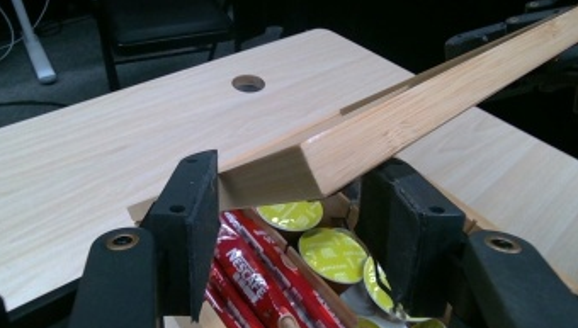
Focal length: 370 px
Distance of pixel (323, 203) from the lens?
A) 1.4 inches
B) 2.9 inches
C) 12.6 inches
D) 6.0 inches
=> C)
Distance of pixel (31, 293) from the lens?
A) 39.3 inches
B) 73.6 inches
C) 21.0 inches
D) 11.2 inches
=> D)
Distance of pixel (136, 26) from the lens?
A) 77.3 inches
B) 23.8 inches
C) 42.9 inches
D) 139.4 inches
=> C)
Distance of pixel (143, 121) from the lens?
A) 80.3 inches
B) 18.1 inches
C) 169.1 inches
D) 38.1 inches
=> B)
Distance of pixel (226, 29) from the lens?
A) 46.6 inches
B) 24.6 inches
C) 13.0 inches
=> A)
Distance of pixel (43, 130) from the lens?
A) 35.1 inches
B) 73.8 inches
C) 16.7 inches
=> C)
